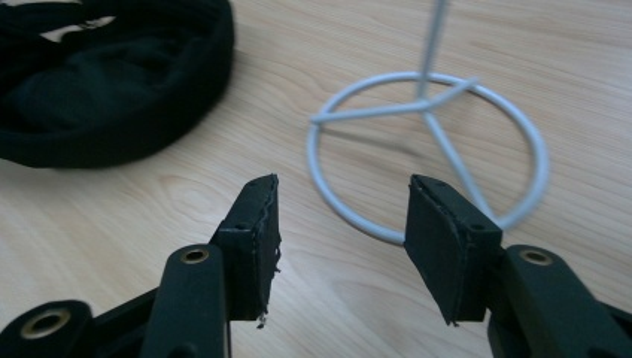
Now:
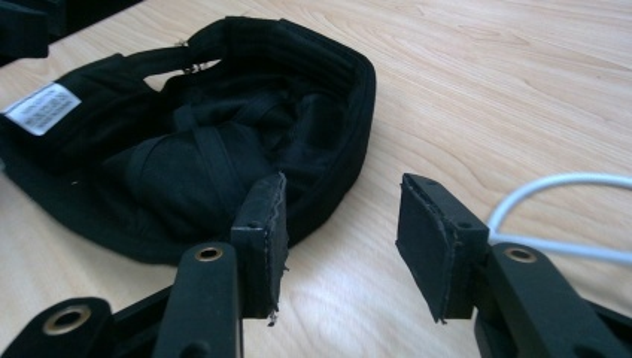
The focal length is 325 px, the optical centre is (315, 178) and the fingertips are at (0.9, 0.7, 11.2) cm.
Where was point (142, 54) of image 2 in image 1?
[29, 5]
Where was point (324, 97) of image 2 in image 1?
[202, 39]
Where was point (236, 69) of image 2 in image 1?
[130, 24]
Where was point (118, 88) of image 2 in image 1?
[7, 34]
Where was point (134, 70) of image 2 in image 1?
[22, 19]
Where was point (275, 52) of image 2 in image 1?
[156, 4]
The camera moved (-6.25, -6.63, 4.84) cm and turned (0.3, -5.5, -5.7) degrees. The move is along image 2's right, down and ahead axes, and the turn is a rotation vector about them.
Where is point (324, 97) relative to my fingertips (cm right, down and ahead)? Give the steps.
Same point in image 1: (202, 39)
Lens distortion: small
Without the rotation = (202, 39) rotated by (-0.3, 5.5, 5.7) degrees = (250, 36)
Disparity in x = 250 - 324 = -74 px
Pixels from centre = 250 - 315 = -65 px
Depth = (focal length * move right - pixels from centre * move ahead) / disparity = (325 * (-6.25) - (-65) * 4.84) / (-74) = (-2031.25 - (-314.6)) / (-74) = -1716.65 / (-74) = 23.2 cm
Right of the camera = (x - centre x) * depth / focal length = (324 - 315) * 23.2 / 325 = 0.6 cm
Down from the camera = (y - centre y) * depth / focal length = (97 - 178) * 23.2 / 325 = -5.8 cm
From the fingertips = (right, down, depth) - fingertips = (0.6, -5.8, 23.2) - (0.9, 0.7, 11.2) = (-0.3, -6.5, 12.0) cm
If I closed now, would that point be between the fingertips? no
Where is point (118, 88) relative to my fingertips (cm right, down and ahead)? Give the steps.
Same point in image 1: (7, 34)
Lens distortion: small
Without the rotation = (7, 34) rotated by (-0.3, 5.5, 5.7) degrees = (76, 21)
Disparity in y = 21 - 88 = -67 px
Pixels from centre = 21 - 178 = -157 px
Depth = (focal length * move down - pixels from centre * move ahead) / disparity = (325 * (-6.63) - (-157) * 4.84) / (-67) = (-2154.75 - (-759.88)) / (-67) = -1394.87 / (-67) = 20.8 cm
Right of the camera ~ -12.8 cm
Down from the camera ~ -5.8 cm
From the fingertips = (right, down, depth) - fingertips = (-12.8, -5.8, 20.8) - (0.9, 0.7, 11.2) = (-13.7, -6.5, 9.6) cm
If I closed now, would that point be between the fingertips? no
